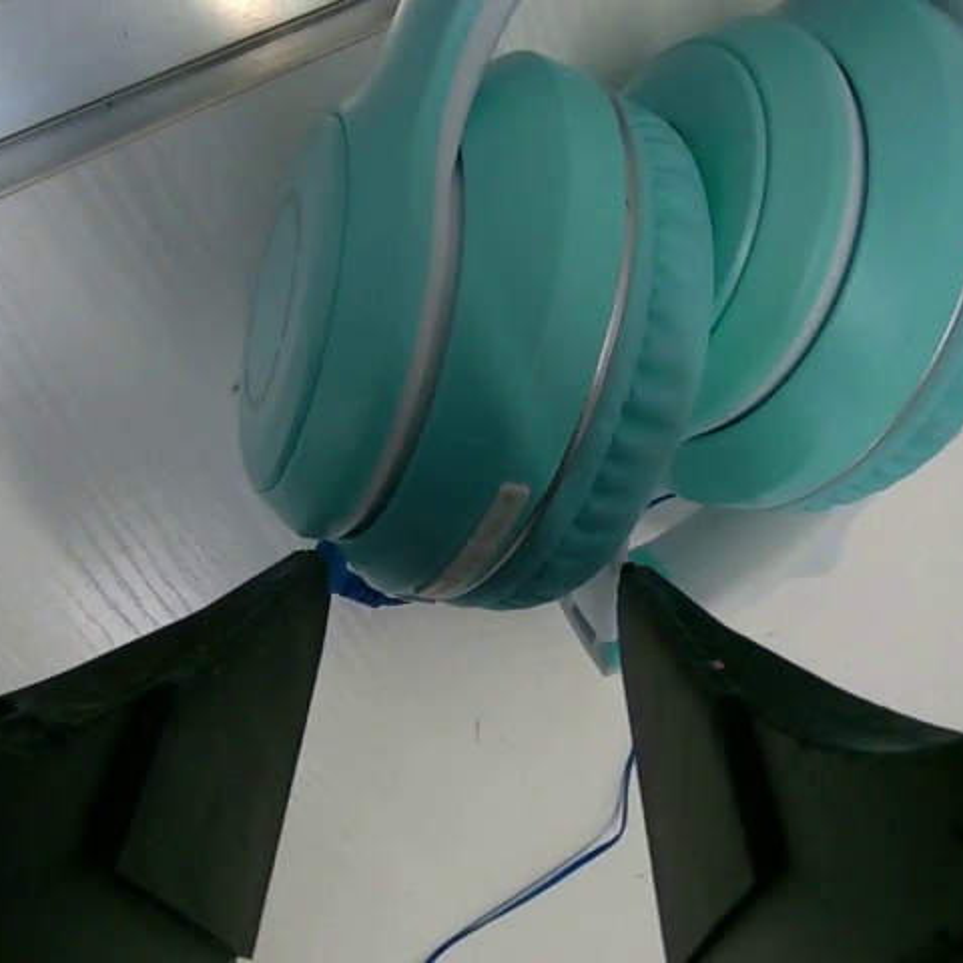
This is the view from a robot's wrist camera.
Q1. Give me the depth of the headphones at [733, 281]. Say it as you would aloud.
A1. Twelve centimetres

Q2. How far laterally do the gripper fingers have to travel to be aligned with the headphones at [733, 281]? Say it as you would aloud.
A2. Right: four centimetres

